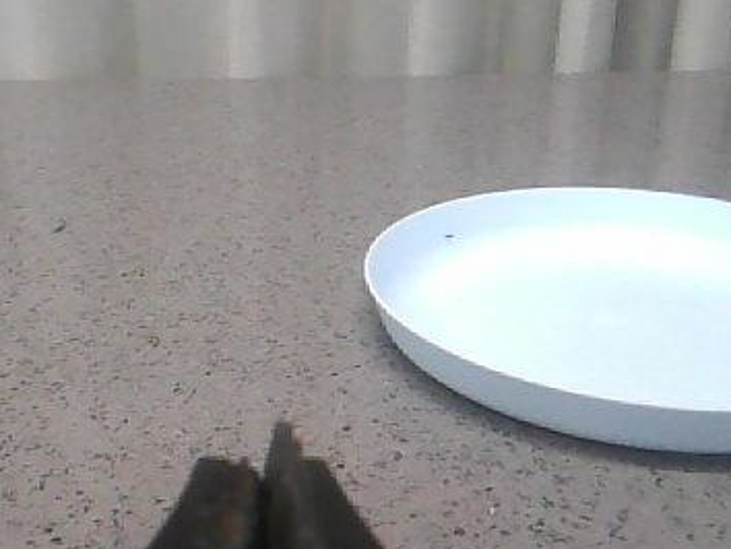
[request] The point at (678, 378) is how far from the point at (48, 240)?
(A) 6.2 inches (B) 16.7 inches (C) 10.2 inches
[reply] (C)
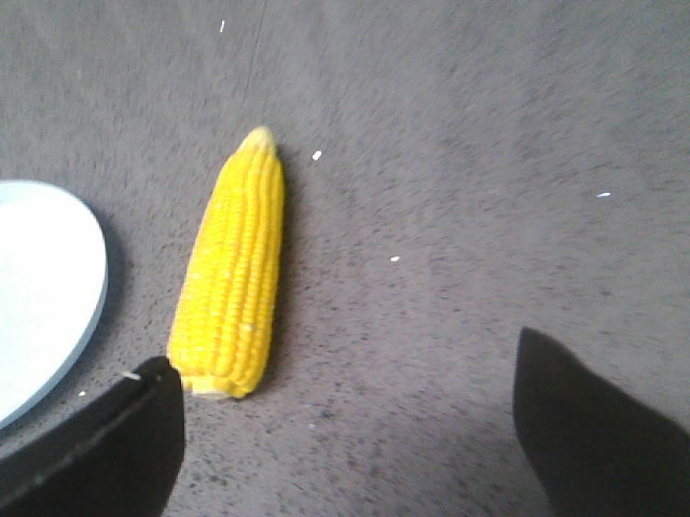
[request] The point at (507, 123) is how far from the point at (670, 430)?
(A) 28.2 inches (B) 13.1 inches
[reply] (B)
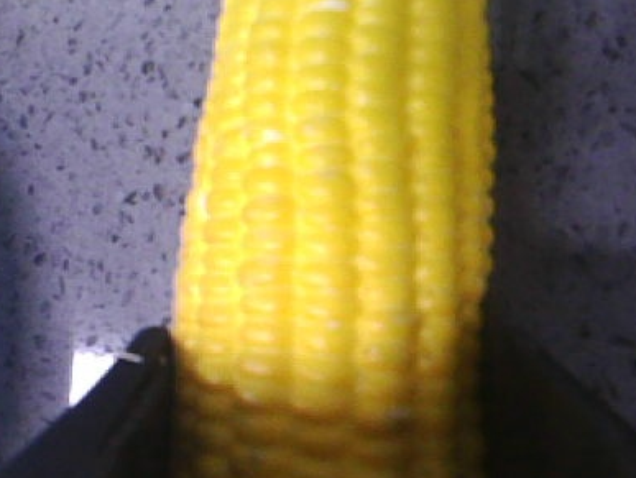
[request] The point at (460, 102) is how far from the point at (63, 170)?
(A) 3.5 inches (B) 1.8 inches
[reply] (A)
